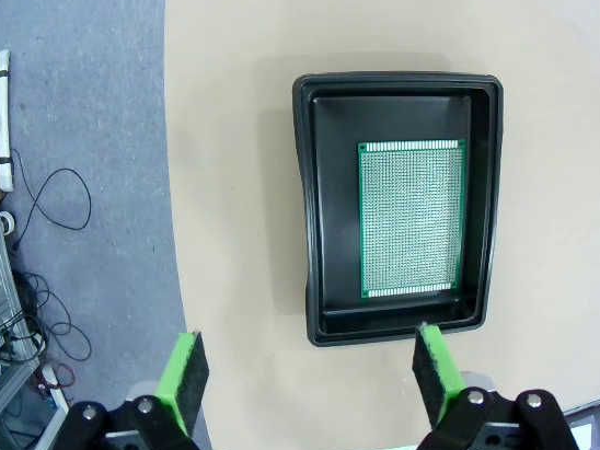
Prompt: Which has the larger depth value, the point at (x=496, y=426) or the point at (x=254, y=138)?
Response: the point at (x=254, y=138)

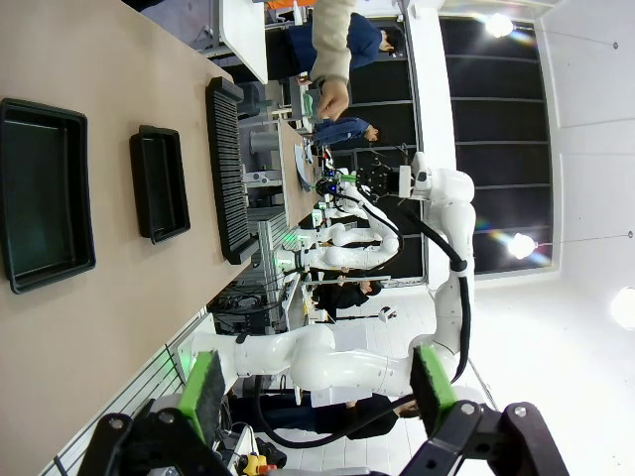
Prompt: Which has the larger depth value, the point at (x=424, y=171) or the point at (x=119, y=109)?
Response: the point at (x=424, y=171)

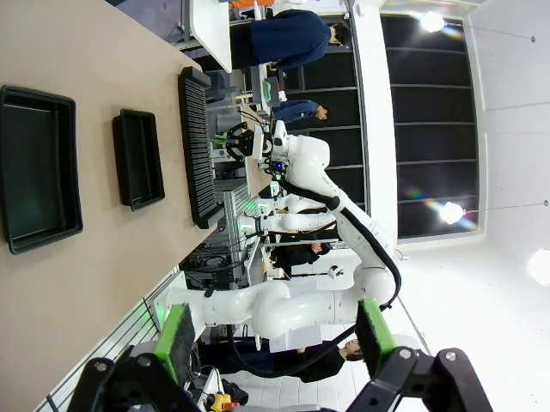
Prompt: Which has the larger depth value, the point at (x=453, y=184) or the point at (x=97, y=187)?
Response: the point at (x=453, y=184)

